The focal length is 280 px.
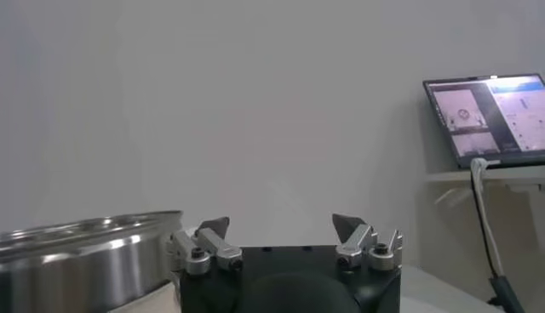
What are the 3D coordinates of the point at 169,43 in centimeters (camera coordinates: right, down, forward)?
(-26.0, -29.2, 69.3)

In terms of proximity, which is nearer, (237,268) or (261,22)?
(237,268)

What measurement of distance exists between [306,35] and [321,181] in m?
0.382

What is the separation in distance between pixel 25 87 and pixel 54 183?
234 millimetres

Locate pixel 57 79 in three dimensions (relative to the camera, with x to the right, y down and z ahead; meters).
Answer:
(-0.515, -0.194, 0.658)

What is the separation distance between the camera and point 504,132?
673 millimetres

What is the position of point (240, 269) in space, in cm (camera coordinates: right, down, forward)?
(-1.8, 5.7, 14.9)

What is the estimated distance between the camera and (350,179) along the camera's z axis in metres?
0.711

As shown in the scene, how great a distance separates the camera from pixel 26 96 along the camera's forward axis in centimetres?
64.8

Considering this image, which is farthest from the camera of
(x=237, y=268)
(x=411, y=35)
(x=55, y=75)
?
(x=411, y=35)

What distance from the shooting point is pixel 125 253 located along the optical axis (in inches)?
10.86

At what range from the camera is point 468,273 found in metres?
0.696

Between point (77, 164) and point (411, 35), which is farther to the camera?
point (411, 35)

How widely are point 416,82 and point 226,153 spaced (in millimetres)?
538

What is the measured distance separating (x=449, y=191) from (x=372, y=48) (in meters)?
0.410

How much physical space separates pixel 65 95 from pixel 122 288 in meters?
0.594

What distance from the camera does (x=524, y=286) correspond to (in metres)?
0.657

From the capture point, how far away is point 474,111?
695 mm

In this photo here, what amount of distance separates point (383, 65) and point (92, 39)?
2.423ft

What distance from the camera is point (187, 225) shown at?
67.3 cm

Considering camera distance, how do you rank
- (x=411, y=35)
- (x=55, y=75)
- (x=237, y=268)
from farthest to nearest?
(x=411, y=35) → (x=55, y=75) → (x=237, y=268)

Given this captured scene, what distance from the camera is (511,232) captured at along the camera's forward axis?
0.665 metres

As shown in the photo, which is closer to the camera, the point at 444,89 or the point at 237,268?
the point at 237,268
